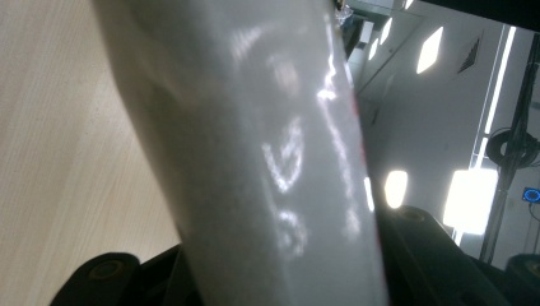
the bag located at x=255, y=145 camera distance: 6.1 cm.
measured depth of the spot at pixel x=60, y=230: 22.0 cm.
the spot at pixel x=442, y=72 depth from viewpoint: 241.5 cm.
